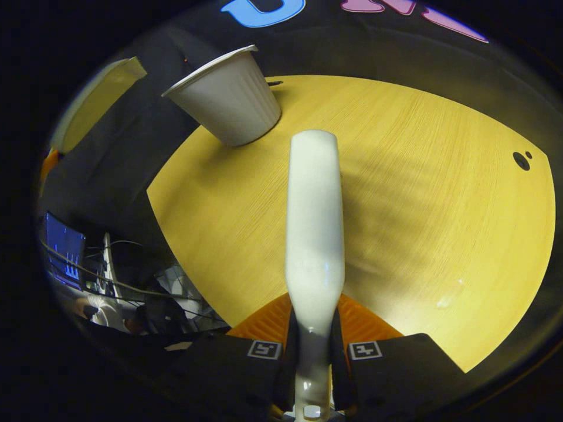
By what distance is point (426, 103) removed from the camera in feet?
0.560

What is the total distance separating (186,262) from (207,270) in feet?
0.159

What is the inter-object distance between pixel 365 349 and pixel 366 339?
0.60 inches

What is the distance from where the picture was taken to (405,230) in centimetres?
13.9

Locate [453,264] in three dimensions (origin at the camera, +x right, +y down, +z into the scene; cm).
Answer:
(14.9, 5.4, 10.7)

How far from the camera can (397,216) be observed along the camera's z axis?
0.147 m

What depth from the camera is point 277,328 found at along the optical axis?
0.274 ft

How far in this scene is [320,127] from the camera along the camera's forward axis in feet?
0.737

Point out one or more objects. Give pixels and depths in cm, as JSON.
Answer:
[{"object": "small broom", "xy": [315, 228], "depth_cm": 9.5}, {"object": "bin", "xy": [230, 97], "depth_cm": 19.3}, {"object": "desktop", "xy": [434, 223], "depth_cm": 12.7}]

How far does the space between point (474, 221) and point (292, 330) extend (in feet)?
0.622

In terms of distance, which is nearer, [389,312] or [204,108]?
[389,312]

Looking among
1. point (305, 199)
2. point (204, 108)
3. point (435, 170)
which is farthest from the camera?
point (204, 108)

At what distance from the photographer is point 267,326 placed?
86 mm

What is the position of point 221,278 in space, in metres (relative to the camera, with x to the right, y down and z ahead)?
(-0.074, 0.088, 0.202)

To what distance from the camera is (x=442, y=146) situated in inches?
5.71

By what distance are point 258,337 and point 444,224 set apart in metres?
0.179

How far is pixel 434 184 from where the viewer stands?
5.45 inches

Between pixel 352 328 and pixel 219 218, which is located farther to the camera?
pixel 219 218
